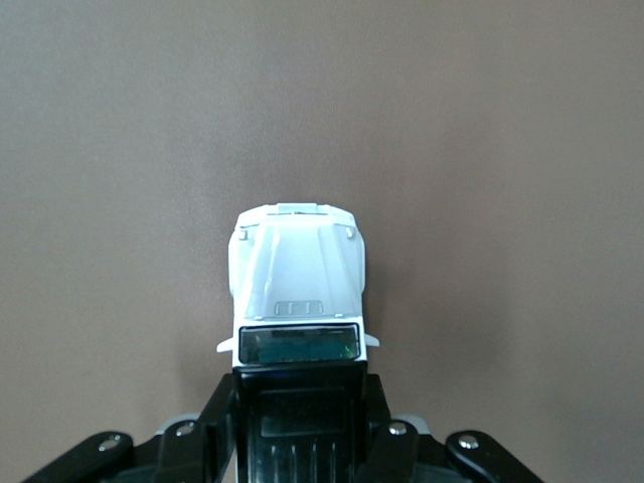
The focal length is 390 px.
**I'd like the distance from the camera to the surface at x=140, y=455.
(A) 158 mm
(B) 224 mm
(C) 111 mm**
(C) 111 mm

**Quick one: depth of the surface at x=557, y=323?
(A) 181 mm
(B) 304 mm**
(A) 181 mm

**Is the surface at x=336, y=328 nearer the camera than the surface at x=498, y=174, or is it the reverse?
(A) the surface at x=336, y=328
(B) the surface at x=498, y=174**
(A) the surface at x=336, y=328

**From where this photo was taken, how far away is the surface at x=366, y=408?
(A) 324 mm
(B) 511 mm
(C) 130 mm
(D) 206 mm**
(C) 130 mm

